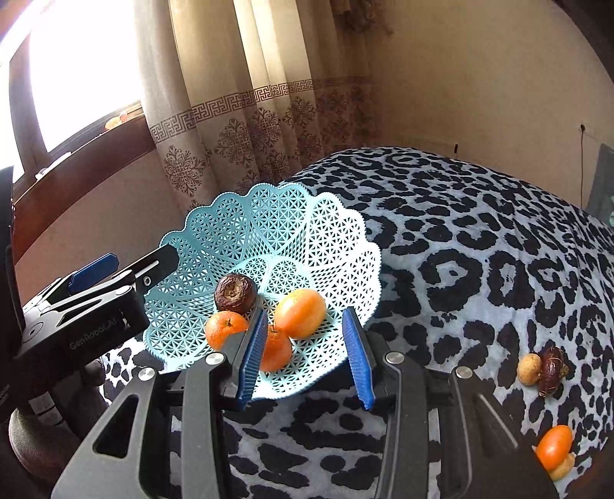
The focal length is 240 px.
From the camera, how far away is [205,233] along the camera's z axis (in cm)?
24.8

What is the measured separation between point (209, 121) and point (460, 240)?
24.02 inches

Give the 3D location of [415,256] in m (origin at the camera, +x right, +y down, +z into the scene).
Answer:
(0.115, 0.003, 0.228)

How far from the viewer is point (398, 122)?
1.307m

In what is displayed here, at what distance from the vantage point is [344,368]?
165 millimetres

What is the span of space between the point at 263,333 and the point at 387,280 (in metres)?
0.148

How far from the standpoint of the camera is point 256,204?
0.259 metres

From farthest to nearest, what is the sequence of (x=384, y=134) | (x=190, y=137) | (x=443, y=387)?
(x=384, y=134) > (x=190, y=137) > (x=443, y=387)

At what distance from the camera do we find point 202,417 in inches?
1.89

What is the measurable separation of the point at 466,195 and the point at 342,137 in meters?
1.053

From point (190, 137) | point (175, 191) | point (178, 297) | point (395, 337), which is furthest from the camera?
point (175, 191)

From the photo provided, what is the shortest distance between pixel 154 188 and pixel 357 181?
53.6 cm

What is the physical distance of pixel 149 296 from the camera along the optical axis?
18.2 cm

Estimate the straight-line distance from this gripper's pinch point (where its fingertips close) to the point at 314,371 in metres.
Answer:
0.039

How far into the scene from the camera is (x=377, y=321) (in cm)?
18.8

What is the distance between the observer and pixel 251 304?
204mm

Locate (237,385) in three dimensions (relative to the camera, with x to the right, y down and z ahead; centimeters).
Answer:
(-2.2, 4.4, 6.8)

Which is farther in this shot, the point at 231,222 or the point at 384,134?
the point at 384,134

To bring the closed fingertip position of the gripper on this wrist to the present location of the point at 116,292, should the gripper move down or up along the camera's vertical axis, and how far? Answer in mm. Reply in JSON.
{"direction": "up", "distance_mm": 19}

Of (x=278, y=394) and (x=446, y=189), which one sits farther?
(x=446, y=189)

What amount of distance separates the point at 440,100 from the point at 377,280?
150.8 centimetres

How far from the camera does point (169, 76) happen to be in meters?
0.350

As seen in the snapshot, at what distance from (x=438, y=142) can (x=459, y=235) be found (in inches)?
55.06

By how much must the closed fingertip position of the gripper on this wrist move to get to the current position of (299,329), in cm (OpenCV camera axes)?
(-0.5, 2.1, 4.5)

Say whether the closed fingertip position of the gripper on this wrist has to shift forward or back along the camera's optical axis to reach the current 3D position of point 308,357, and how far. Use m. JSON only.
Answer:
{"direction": "forward", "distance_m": 0.036}

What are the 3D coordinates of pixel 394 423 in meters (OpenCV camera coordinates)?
(0.024, 0.046, 0.048)

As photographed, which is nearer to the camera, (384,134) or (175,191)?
(175,191)
